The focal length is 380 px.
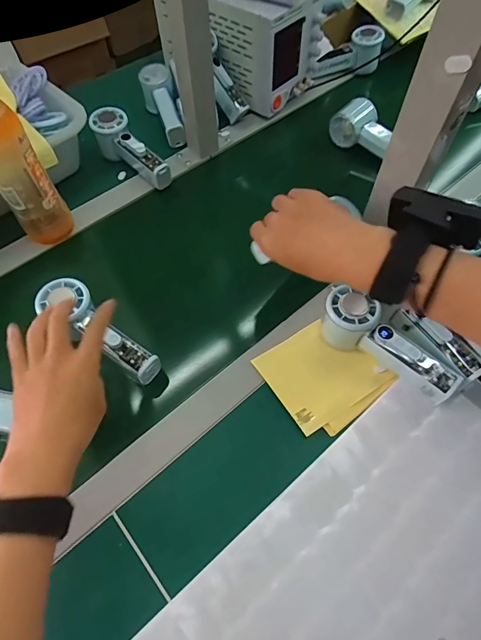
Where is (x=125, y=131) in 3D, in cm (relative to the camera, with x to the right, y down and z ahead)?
(-17.8, -29.3, 59.5)

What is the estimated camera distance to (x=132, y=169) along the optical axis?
1.993 feet

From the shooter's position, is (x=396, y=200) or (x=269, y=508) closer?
(x=396, y=200)

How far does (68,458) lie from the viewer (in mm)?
296

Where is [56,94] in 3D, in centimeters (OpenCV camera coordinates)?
(-28.5, -34.9, 59.3)

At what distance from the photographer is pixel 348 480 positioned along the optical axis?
14.49 inches

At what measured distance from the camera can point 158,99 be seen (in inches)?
24.92

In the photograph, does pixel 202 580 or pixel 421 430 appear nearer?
pixel 202 580

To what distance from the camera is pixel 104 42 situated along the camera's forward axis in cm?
202.8

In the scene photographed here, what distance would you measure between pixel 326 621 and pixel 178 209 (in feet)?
2.92

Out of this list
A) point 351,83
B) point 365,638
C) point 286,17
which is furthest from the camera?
point 351,83

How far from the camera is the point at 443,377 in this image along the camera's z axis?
37.8cm

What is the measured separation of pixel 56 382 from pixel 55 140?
403 mm

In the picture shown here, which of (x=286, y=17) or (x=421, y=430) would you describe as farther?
(x=286, y=17)

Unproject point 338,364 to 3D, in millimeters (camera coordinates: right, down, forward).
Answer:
(111, 51, 433)

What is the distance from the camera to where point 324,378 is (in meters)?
0.43

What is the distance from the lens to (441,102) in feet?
0.94

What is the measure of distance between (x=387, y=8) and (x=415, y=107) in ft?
1.91

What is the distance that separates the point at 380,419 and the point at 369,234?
200 millimetres

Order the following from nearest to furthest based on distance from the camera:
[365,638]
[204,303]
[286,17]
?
[365,638], [286,17], [204,303]

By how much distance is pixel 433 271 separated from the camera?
0.28 metres

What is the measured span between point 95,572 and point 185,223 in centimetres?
81.8
